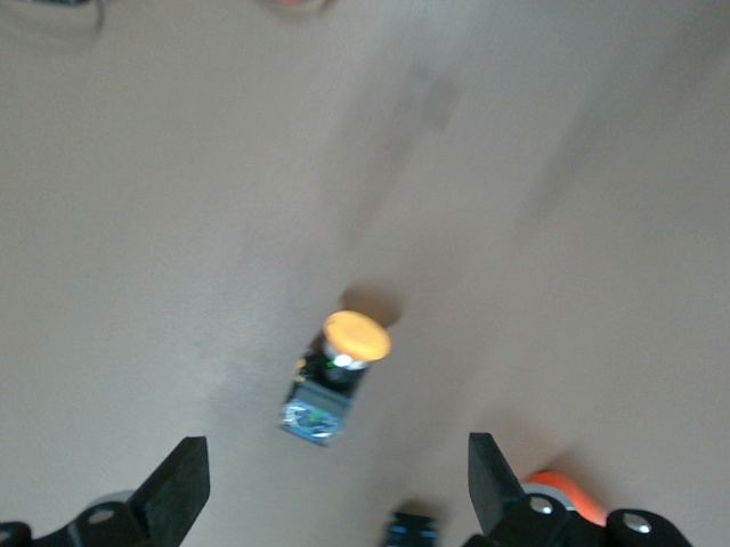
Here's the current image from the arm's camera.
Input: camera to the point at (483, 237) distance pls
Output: 250mm
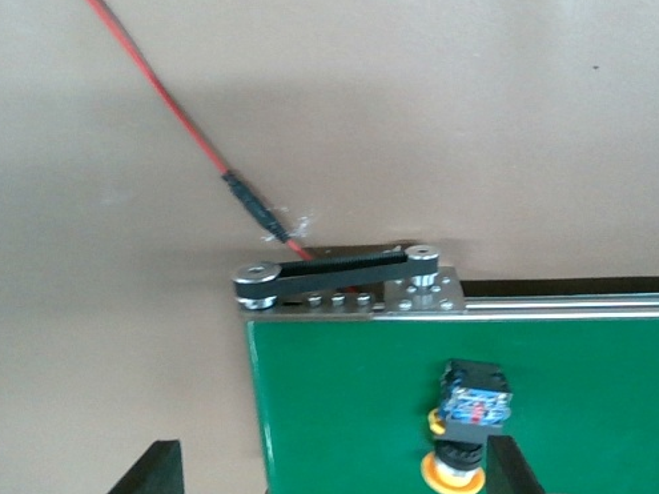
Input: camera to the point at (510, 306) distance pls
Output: 301mm
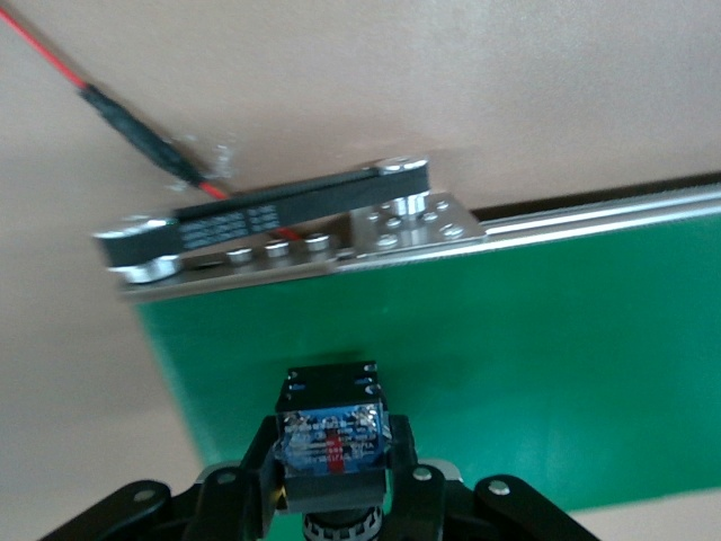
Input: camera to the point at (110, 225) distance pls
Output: 213mm
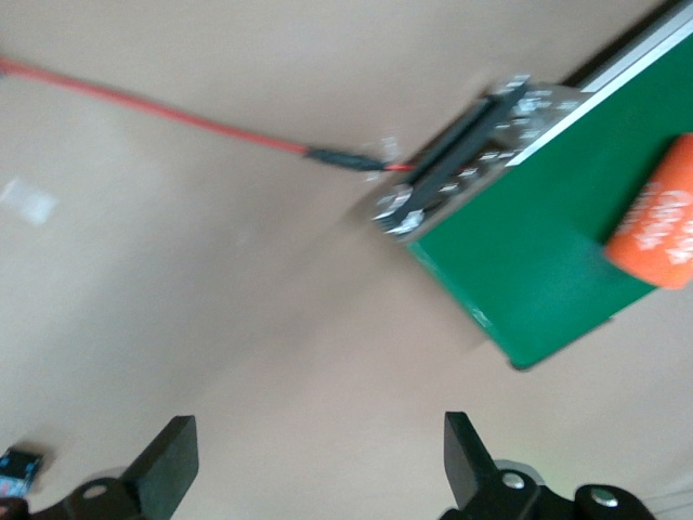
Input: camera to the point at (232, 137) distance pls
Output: 287mm
